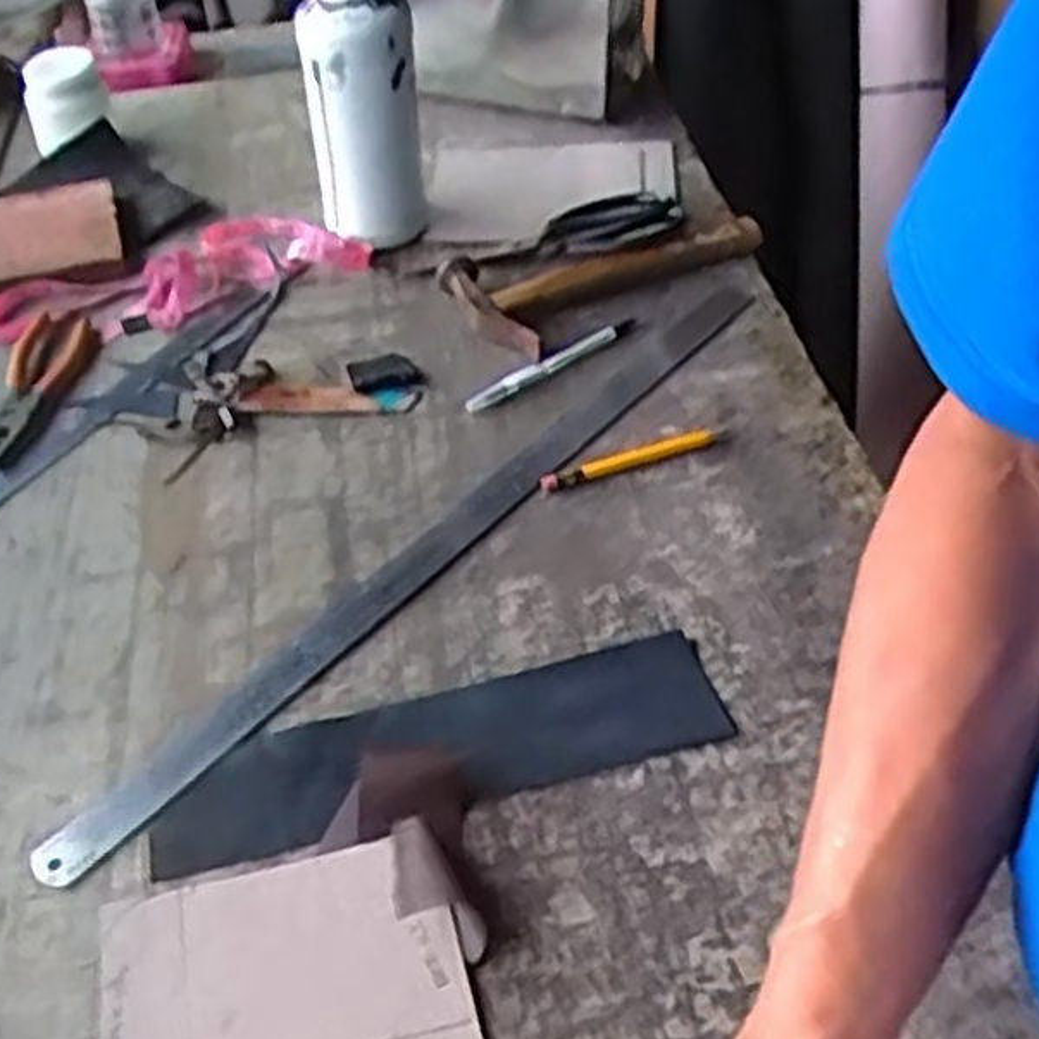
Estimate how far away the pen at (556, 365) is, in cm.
84.9
